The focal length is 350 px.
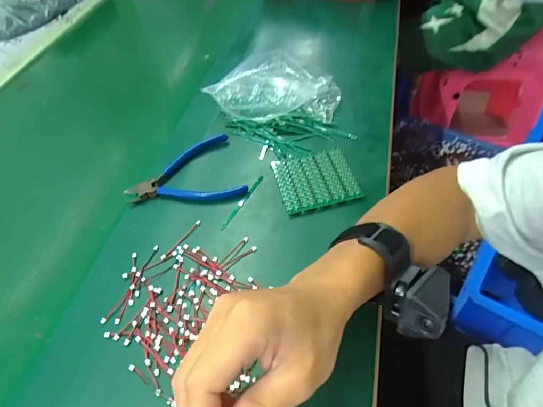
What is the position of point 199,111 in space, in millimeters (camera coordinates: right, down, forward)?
(-119, -151, 579)

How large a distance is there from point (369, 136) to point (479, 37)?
749 mm

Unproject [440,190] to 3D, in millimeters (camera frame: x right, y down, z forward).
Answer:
(168, -12, 351)

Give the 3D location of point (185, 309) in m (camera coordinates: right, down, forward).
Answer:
(-0.083, 0.102, 0.339)

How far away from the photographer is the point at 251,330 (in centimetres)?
18.0

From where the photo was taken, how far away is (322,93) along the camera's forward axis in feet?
1.674

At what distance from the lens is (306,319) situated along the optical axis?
202 millimetres

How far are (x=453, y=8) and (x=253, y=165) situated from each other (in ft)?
3.069

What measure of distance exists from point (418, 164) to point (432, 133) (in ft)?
0.738

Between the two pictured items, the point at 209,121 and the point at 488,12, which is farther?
the point at 488,12

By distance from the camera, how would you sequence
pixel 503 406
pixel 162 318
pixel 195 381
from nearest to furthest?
pixel 195 381, pixel 162 318, pixel 503 406

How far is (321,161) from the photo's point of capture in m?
0.440

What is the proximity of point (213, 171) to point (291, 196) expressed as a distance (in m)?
0.116

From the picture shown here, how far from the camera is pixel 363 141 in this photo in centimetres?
46.9

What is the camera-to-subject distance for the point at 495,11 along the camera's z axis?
0.941 meters

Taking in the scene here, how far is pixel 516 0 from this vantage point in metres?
0.932

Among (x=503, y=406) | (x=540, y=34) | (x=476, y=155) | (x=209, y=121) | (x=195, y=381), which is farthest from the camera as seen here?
(x=540, y=34)

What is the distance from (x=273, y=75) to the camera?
0.529 metres

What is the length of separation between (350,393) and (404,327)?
0.119m

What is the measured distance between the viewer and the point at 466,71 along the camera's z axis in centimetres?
110.8

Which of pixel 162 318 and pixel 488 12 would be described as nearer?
pixel 162 318

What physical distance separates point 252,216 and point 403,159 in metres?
0.668
